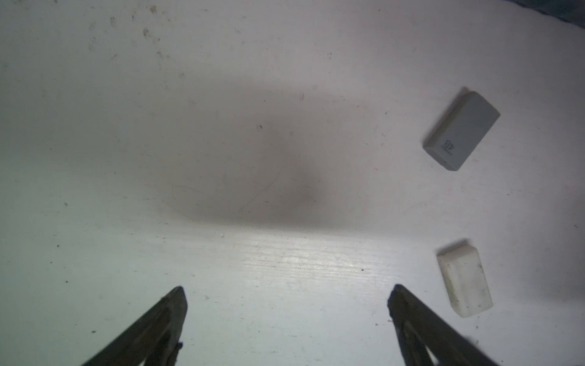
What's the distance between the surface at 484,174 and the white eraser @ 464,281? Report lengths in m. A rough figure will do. around 0.07 meters
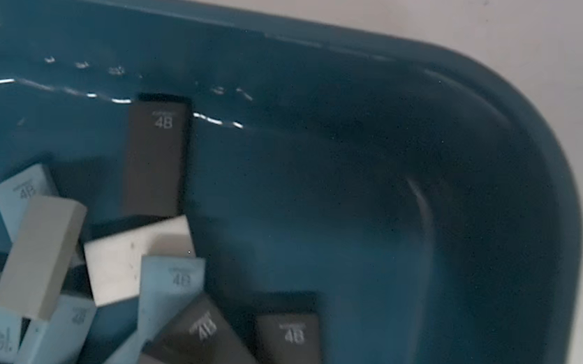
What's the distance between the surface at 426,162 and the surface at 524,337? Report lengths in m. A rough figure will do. around 0.07 meters
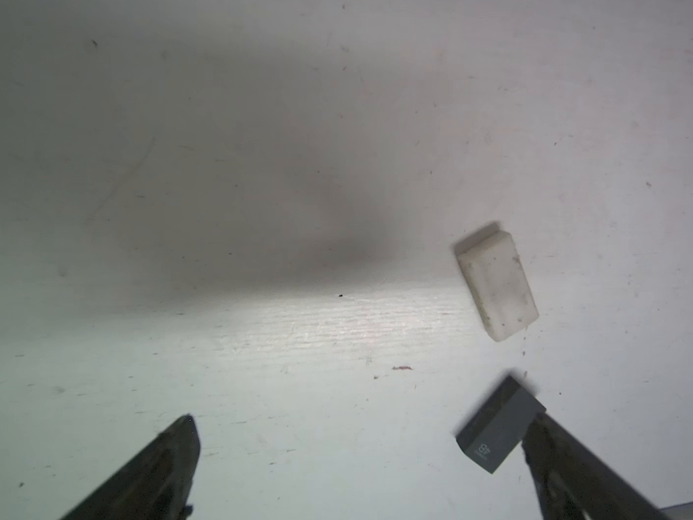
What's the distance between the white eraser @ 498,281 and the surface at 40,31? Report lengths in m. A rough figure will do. around 0.19 meters
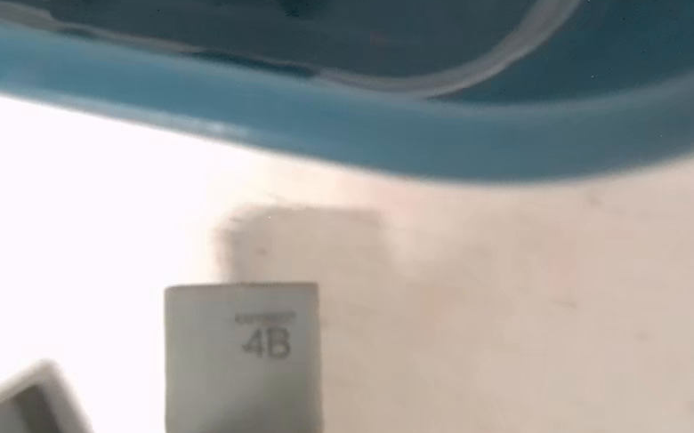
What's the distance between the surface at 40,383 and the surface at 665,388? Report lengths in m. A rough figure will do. around 0.12 meters
